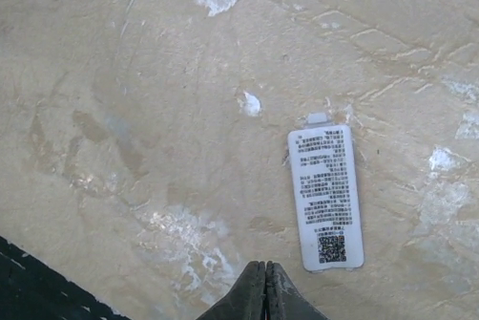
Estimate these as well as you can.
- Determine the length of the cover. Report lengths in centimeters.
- 5.7 cm
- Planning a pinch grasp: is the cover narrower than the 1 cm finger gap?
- no
